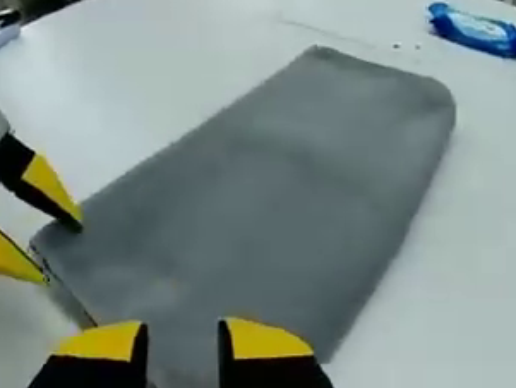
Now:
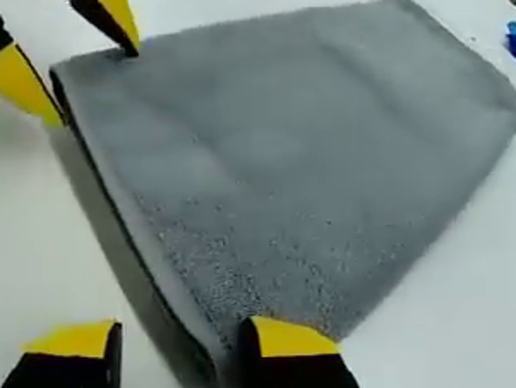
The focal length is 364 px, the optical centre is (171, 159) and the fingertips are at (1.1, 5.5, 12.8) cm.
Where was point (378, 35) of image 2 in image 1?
[298, 101]
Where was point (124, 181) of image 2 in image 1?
[106, 314]
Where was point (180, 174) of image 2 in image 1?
[145, 299]
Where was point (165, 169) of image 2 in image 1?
[138, 302]
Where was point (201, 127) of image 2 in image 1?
[157, 260]
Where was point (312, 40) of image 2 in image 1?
[237, 137]
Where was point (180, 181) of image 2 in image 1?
[146, 304]
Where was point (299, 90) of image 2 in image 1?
[229, 195]
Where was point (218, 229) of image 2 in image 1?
[189, 329]
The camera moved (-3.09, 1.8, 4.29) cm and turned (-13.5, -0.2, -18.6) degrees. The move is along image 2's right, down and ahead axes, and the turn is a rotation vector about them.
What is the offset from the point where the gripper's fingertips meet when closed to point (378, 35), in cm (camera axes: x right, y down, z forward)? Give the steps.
Same point in image 1: (298, 101)
Lens distortion: too large to triangulate
Estimated depth ≈ 25.0 cm
Right of the camera ≈ 16.8 cm
Down from the camera ≈ -10.2 cm
From the fingertips = (right, down, depth) − fingertips = (16.8, -10.2, 25.0) − (1.1, 5.5, 12.8) = (15.7, -15.7, 12.2) cm
Between the fingers? no
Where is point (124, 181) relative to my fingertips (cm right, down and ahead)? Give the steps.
Same point in image 1: (106, 314)
Lens distortion: too large to triangulate
Estimated depth ≈ 15.0 cm
Right of the camera = (x − centre x) × depth / focal length = (124 − 171) × 15.0 / 364 = -1.9 cm
Down from the camera = (y − centre y) × depth / focal length = (181 − 159) × 15.0 / 364 = 0.9 cm
From the fingertips = (right, down, depth) − fingertips = (-1.9, 0.9, 15.0) − (1.1, 5.5, 12.8) = (-3.0, -4.6, 2.2) cm
Between the fingers? no
